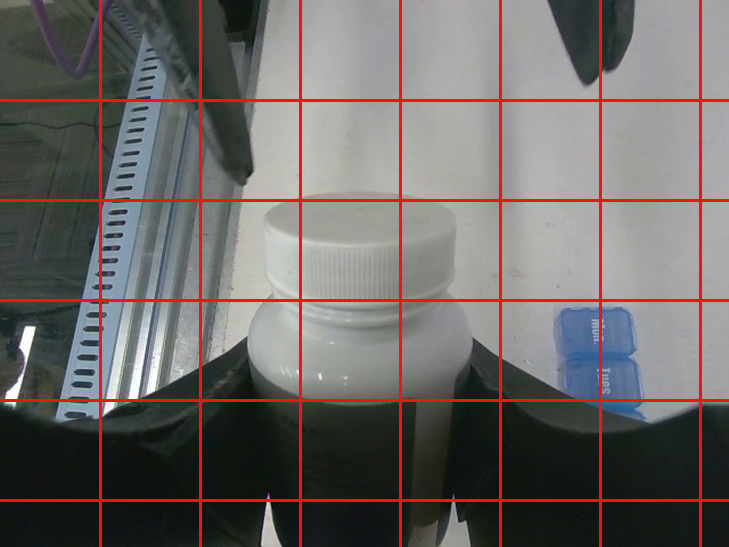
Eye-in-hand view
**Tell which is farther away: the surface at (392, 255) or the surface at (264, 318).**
The surface at (264, 318).

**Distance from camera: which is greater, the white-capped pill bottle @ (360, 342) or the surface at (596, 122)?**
The surface at (596, 122).

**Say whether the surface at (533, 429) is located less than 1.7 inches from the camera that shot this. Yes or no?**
No.

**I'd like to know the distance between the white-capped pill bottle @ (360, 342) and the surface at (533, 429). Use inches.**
1.3 inches.

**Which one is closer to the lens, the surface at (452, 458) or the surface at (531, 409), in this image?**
The surface at (531, 409).

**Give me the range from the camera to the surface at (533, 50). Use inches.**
13.3 inches.

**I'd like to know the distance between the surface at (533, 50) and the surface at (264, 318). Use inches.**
13.3 inches.

